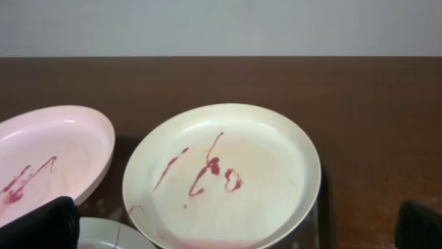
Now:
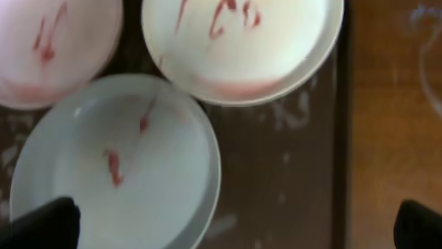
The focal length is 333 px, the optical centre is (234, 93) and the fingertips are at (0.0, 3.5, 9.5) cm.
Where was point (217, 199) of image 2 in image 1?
out of view
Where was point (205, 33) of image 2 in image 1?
[185, 191]
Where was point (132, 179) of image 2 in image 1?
out of view
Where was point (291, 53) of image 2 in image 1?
[269, 216]
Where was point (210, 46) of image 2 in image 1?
[188, 203]
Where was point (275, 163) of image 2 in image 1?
out of view
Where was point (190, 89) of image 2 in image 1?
[156, 238]
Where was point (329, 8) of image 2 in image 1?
[308, 178]
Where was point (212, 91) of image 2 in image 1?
[181, 244]
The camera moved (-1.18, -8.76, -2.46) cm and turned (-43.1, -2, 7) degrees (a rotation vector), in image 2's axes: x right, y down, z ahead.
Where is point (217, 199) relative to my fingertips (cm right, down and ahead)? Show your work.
Match in image 1: out of view, so can't triangulate
Estimated depth ≈ 28.8 cm
Right of the camera = (x − centre x) × depth ÷ focal length = (217 − 234) × 28.8 ÷ 333 = -1.5 cm
Down from the camera = (y − centre y) × depth ÷ focal length = (199 − 93) × 28.8 ÷ 333 = 9.2 cm
From the fingertips = (right, down, depth) − fingertips = (-1.5, 9.2, 28.8) − (0.0, 3.5, 9.5) = (-1.5, 5.7, 19.3) cm
If I closed now, would that point be between the fingertips? no
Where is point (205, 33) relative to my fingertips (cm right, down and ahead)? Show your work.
Match in image 1: (185, 191)
Lens distortion: small
Without the rotation = (185, 191) rotated by (43.1, 2, -7) degrees = (191, -68)
Parallax in y = -68 − 33 = -101 px
Pixels from centre = -68 − 93 = -161 px
Depth = (focal length × move down − pixels from centre × move ahead) ÷ parallax = (333 × (-8.76) − (-161) × (-2.46)) ÷ (-101) = (-2917.08 − 396.06) ÷ (-101) = -3313.14 ÷ (-101) = 32.8 cm
Right of the camera = (x − centre x) × depth ÷ focal length = (205 − 234) × 32.8 ÷ 333 = -2.9 cm
Down from the camera = (y − centre y) × depth ÷ focal length = (33 − 93) × 32.8 ÷ 333 = -5.9 cm
From the fingertips = (right, down, depth) − fingertips = (-2.9, -5.9, 32.8) − (0.0, 3.5, 9.5) = (-2.9, -9.4, 23.3) cm
If I closed now, would that point be between the fingertips? no
